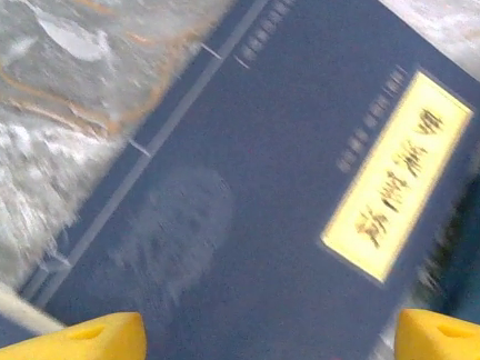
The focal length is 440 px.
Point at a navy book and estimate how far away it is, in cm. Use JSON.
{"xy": [268, 193], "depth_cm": 18.6}
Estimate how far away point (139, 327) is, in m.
0.094
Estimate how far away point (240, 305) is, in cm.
17.7
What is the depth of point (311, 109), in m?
0.194
